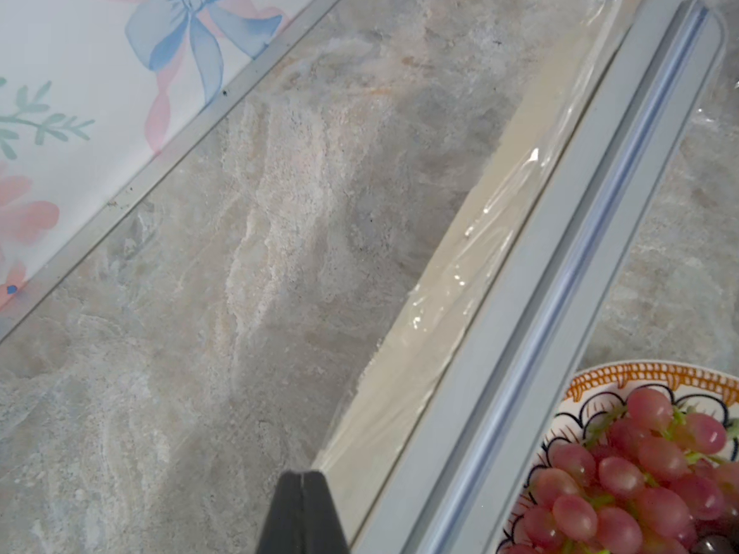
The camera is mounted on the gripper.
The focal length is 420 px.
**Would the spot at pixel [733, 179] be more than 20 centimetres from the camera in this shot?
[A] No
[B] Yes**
[B] Yes

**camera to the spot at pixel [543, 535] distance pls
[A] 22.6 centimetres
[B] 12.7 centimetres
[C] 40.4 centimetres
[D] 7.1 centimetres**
[A] 22.6 centimetres

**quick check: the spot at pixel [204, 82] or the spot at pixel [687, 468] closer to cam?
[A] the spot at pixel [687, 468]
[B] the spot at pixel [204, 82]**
[A] the spot at pixel [687, 468]

